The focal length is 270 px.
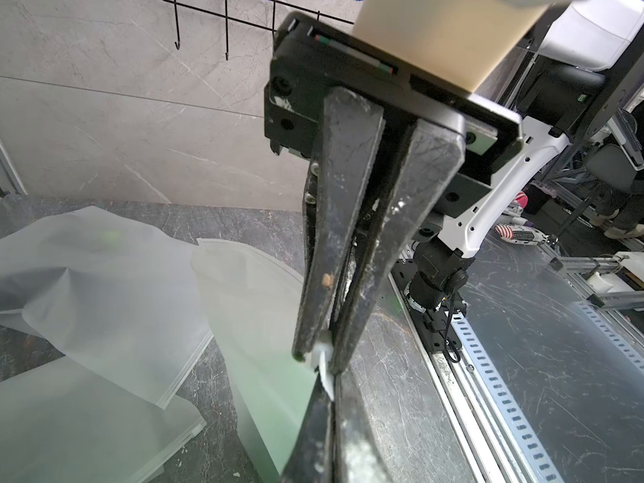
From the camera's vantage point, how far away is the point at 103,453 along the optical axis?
28.6 cm

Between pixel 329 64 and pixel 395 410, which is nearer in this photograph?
pixel 329 64

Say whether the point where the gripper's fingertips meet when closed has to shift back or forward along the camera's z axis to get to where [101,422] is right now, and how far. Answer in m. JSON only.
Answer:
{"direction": "forward", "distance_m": 0.205}

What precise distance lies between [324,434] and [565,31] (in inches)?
14.44

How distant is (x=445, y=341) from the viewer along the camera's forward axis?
0.461 meters

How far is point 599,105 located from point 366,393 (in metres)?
0.440

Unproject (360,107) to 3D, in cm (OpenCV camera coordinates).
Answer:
(1.2, -4.1, 8.5)

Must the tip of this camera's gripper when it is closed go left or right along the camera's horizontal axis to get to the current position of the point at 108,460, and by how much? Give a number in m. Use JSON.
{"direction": "left", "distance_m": 0.212}

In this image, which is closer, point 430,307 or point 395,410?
point 395,410

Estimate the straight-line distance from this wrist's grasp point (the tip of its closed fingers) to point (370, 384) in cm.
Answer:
34.9

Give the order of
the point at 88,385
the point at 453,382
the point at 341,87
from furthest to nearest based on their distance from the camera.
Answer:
the point at 453,382
the point at 88,385
the point at 341,87

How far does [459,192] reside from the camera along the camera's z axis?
116mm

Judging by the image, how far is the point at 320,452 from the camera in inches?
2.50

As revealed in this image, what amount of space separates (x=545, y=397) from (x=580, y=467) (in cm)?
8.6

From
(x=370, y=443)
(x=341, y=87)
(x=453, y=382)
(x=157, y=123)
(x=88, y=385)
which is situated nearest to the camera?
(x=370, y=443)

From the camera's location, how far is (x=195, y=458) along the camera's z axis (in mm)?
313

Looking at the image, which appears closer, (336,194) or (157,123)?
(336,194)

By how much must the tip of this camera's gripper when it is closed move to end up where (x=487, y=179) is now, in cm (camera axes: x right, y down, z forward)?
(6.4, -7.1, 1.2)

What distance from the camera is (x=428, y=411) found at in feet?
1.295

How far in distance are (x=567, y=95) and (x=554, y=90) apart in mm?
16

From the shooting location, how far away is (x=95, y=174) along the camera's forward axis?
58.6 centimetres

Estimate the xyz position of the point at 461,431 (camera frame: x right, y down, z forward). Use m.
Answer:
(0.199, 0.251, 0.384)

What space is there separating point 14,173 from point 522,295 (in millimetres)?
1092

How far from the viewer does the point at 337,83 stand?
0.287 feet

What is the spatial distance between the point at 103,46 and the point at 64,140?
7.63 inches

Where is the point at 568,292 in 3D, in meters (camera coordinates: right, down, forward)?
(0.627, 0.119, 0.660)

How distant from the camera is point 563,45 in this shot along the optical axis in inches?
9.67
